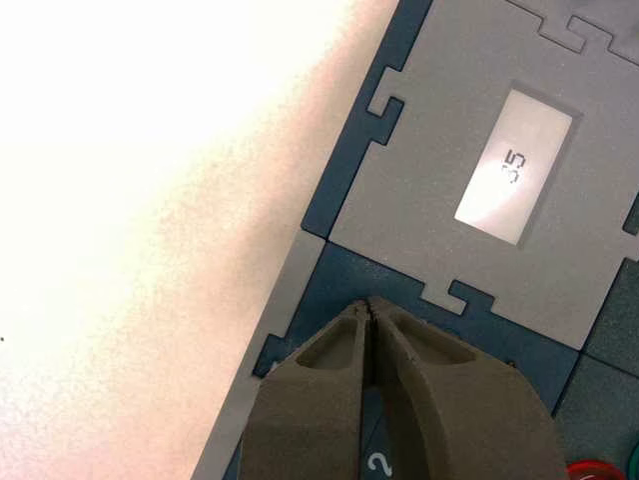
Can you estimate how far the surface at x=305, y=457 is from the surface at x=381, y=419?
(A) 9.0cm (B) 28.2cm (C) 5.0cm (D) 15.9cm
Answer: A
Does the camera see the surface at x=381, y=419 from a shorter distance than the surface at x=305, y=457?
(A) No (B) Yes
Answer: A
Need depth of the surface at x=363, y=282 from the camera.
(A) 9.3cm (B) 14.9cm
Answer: B
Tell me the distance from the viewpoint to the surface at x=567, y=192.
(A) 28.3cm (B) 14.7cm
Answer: B
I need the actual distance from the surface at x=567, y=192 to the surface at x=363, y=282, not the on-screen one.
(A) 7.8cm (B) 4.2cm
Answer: A
